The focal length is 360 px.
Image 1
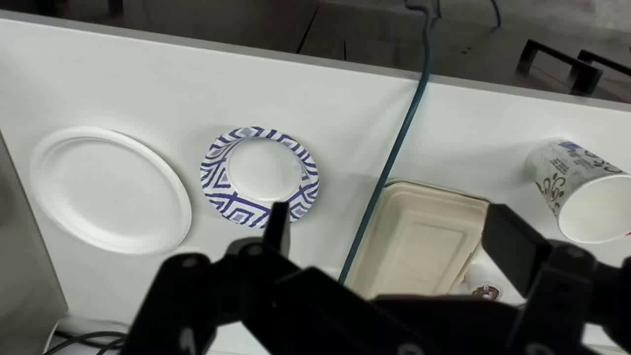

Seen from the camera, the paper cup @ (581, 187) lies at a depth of 360mm.
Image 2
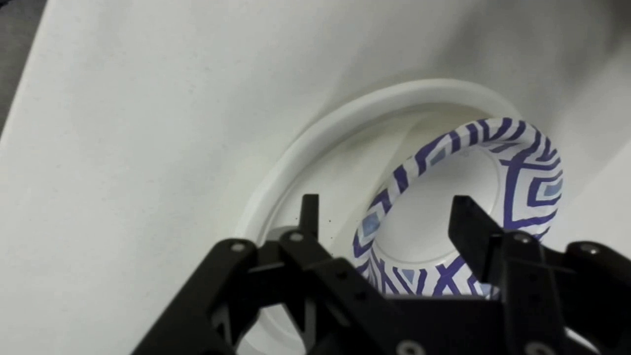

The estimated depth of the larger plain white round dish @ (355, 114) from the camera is 200mm.
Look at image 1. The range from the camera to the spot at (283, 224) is 135mm.
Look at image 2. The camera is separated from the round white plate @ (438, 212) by 268mm.
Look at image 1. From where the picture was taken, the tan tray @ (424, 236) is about 457mm away.
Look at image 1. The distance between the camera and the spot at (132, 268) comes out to 629mm.
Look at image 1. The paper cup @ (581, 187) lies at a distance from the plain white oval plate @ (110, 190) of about 590mm.
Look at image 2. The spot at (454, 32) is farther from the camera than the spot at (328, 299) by 110mm.
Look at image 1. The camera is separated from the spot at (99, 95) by 452mm.
